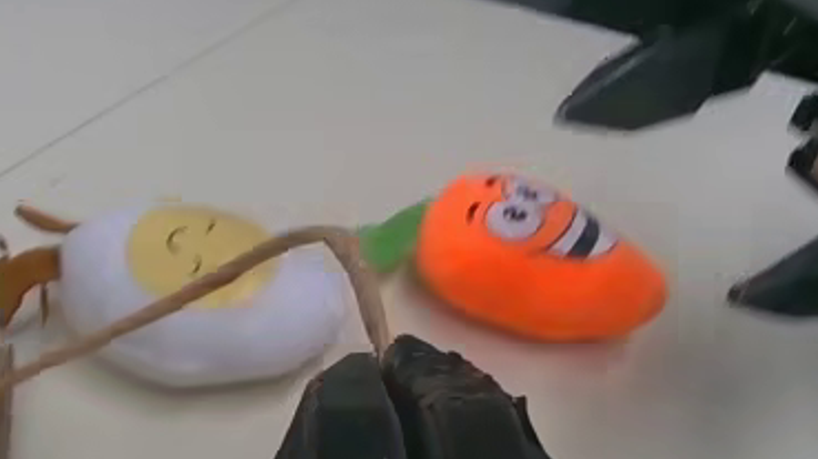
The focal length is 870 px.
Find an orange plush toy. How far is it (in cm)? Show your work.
Position in the image: (513, 253)
Opposite edges: (436, 199), (624, 333)
Size in pixels = √((624 - 436)² + (333 - 199)²) = 231 px
True size ≈ 8.4 cm
Depth = focal length × true size / size in pixels = 870 × 8.4 / 231 = 31.6 cm
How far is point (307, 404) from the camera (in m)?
0.08
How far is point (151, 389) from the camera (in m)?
0.28
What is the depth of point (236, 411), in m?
0.28
